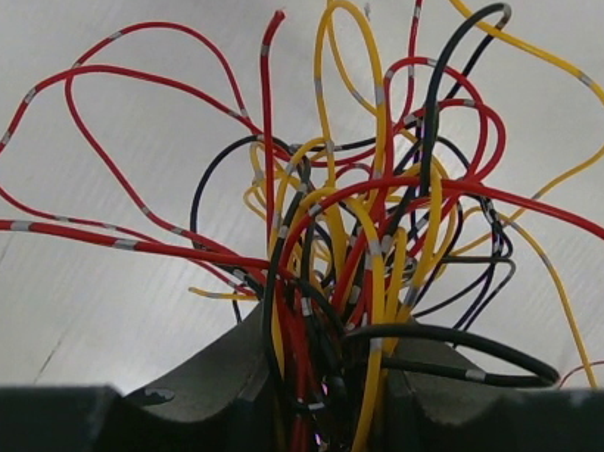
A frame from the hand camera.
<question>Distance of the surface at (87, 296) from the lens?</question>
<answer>289 millimeters, roughly.</answer>
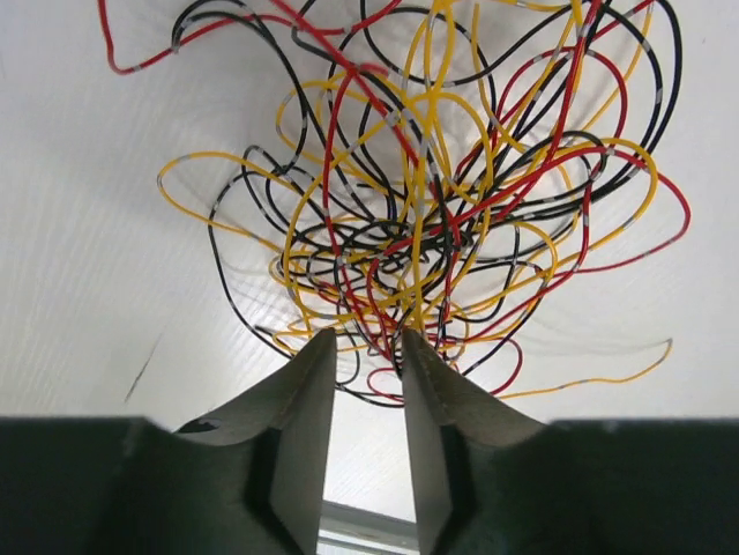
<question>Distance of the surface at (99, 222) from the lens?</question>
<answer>177 millimeters, roughly.</answer>
